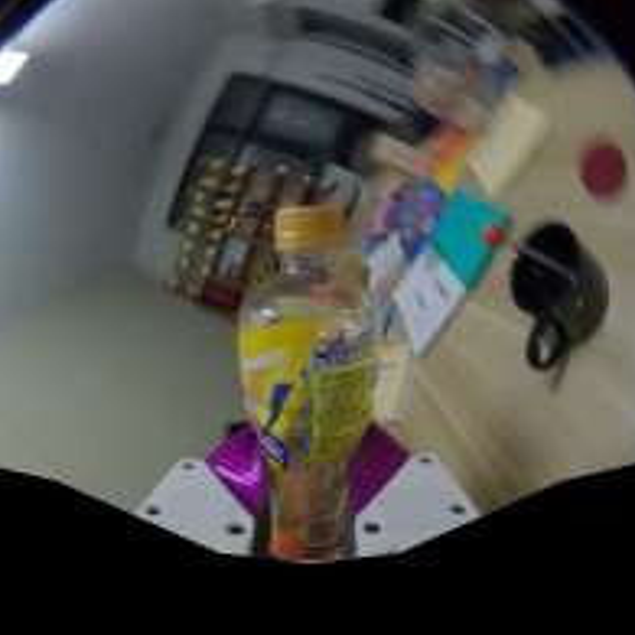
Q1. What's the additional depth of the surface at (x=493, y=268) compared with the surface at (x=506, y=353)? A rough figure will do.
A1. About 67 mm

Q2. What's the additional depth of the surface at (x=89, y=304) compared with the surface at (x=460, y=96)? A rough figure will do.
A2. About 1765 mm

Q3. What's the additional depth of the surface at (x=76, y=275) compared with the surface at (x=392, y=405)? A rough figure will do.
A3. About 1716 mm

